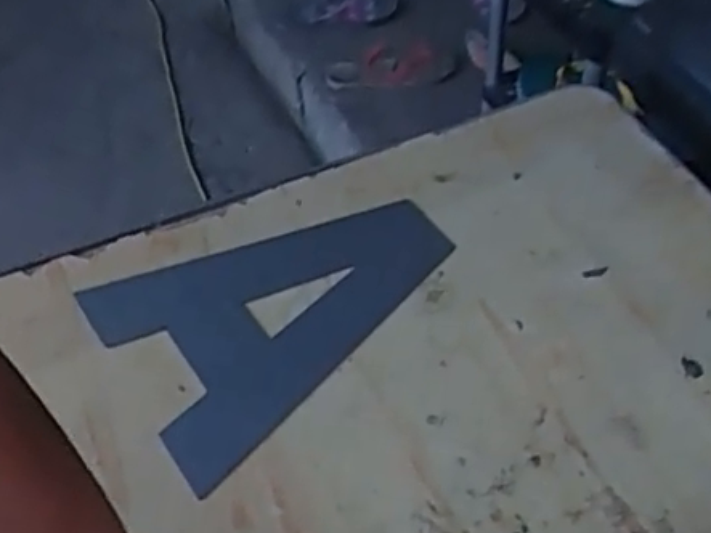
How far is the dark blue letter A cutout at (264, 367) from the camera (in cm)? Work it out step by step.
Edge pixels: (166, 449), (412, 202)
Physical span ≈ 24.9 cm
Span in pixels = √((412 − 166)² + (449 − 202)²) = 349 px
Focal length ≈ 900 px
Depth = focal length × physical span ÷ span in pixels = 900 × 24.9 ÷ 349 = 64.2 cm
